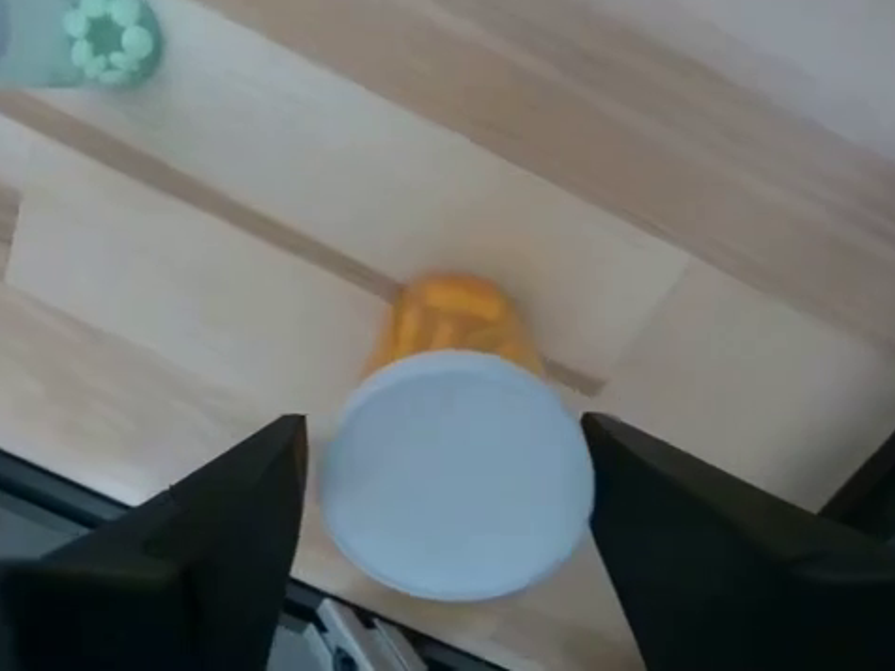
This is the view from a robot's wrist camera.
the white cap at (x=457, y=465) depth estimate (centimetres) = 9
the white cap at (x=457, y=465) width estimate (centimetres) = 4
